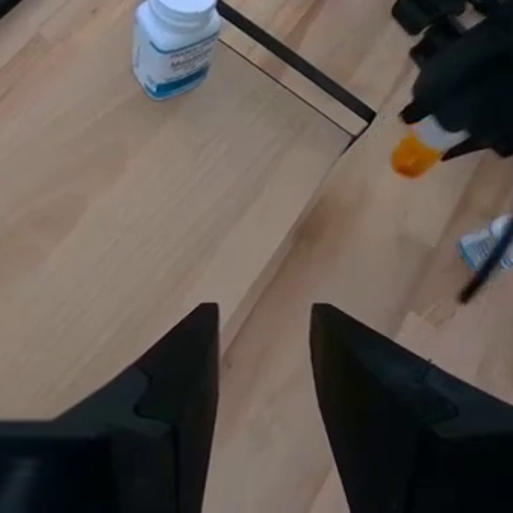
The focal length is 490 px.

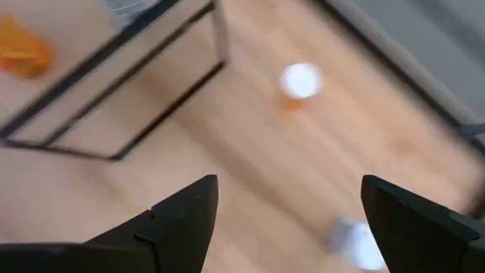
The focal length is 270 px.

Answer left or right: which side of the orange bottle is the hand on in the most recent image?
right
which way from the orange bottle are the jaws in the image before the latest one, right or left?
left
